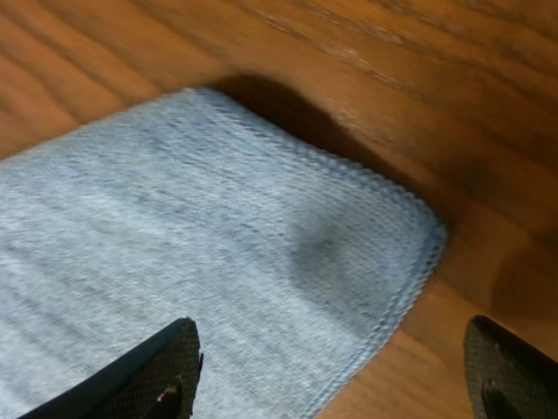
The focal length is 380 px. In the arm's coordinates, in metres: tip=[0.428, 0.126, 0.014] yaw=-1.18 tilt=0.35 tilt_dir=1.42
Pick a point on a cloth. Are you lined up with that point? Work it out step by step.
Cloth: pixel (176, 214)
Spot straight below the gripper: (349, 302)
Gap right in the picture: about -0.057 m
Gap up in the picture: about 0.025 m
Picture right, in the arm's axes = (cos(yaw), sin(yaw)) = (cos(-1.18), sin(-1.18)) = (0.381, -0.925)
Picture up, in the arm's axes = (-sin(yaw), cos(yaw)) = (0.925, 0.381)
Move = gap right * picture right + gap up * picture up = -0.057 * (0.381, -0.925) + 0.025 * (0.925, 0.381) = (0.001, 0.062) m
New position = tip + move = (0.428, 0.126) + (0.001, 0.062) = (0.429, 0.188) m
Length of the move = sqrt(0.001^2 + 0.062^2) = 0.062 m
Lined up (within 0.02 m)? 0.062 >= 0.02, so no
